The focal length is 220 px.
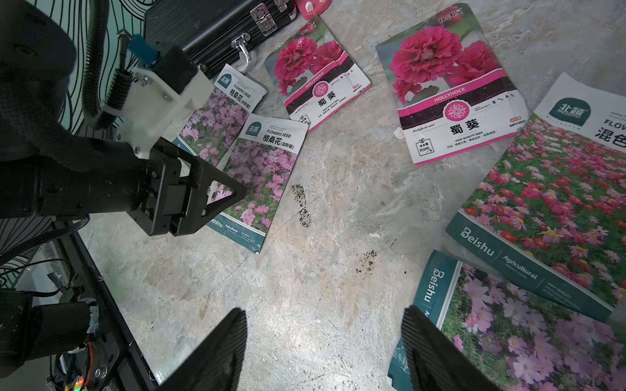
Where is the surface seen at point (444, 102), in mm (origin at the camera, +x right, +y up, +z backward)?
(139, 93, -241)

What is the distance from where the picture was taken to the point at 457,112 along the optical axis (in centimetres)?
23.3

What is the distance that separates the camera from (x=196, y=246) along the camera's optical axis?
0.317m

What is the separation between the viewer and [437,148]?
0.753ft

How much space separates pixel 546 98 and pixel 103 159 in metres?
0.382

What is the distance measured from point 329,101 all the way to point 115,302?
0.441m

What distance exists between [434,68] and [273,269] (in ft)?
0.947

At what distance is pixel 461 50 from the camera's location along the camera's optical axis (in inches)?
9.82

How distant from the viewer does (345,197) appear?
251 mm

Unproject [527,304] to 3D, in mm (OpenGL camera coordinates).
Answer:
(164, -81, -171)

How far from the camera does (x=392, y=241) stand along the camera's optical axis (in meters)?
0.221

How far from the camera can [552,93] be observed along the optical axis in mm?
205

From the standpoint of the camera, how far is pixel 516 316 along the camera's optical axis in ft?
0.563

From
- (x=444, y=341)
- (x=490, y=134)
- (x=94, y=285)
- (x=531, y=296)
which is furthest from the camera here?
(x=94, y=285)

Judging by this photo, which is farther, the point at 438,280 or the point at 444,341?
the point at 438,280

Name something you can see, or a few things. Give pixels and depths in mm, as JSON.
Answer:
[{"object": "red-pink field packet", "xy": [559, 189], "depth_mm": 184}]

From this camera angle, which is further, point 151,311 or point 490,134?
point 151,311

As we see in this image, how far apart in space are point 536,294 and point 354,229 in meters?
0.151
